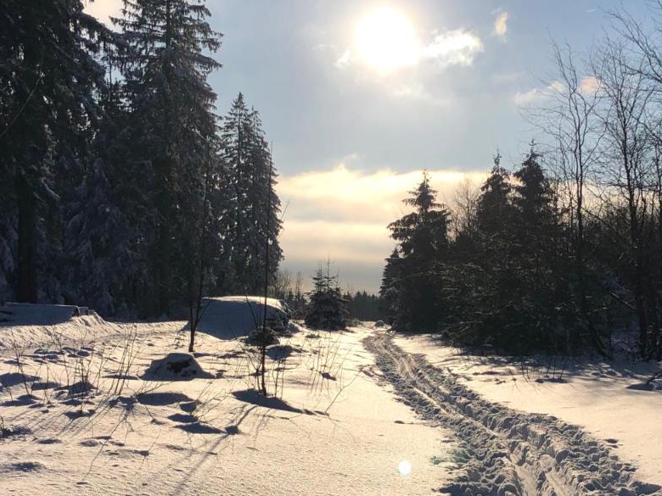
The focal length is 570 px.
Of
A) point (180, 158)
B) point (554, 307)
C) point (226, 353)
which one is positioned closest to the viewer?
point (226, 353)

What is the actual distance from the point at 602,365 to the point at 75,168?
17279 mm

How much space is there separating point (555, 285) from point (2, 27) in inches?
635

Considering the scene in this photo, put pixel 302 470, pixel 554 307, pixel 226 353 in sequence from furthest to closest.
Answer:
pixel 554 307 > pixel 226 353 > pixel 302 470

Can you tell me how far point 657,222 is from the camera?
14.5 m

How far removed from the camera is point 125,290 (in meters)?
27.0

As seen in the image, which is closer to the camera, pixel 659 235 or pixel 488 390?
pixel 488 390

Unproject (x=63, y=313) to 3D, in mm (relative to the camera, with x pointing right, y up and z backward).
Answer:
(-6133, -1527, -14085)

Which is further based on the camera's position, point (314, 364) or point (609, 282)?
point (609, 282)

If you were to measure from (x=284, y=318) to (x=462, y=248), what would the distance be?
35.4 feet

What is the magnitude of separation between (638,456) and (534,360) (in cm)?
954

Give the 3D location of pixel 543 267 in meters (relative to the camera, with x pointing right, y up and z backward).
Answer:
(6.13, -0.57, -15.87)

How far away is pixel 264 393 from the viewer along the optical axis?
782 centimetres

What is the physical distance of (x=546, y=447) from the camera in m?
6.10

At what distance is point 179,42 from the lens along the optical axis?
1038 inches

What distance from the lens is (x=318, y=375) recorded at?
1089 centimetres

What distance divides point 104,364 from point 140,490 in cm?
553

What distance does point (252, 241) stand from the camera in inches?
1483

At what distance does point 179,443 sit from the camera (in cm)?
534

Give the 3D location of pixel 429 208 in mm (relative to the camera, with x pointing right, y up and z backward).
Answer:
(6499, 2590, -36839)

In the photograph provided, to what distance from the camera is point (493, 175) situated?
36554 mm

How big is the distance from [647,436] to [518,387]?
4245 millimetres

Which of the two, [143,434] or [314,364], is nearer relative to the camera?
[143,434]
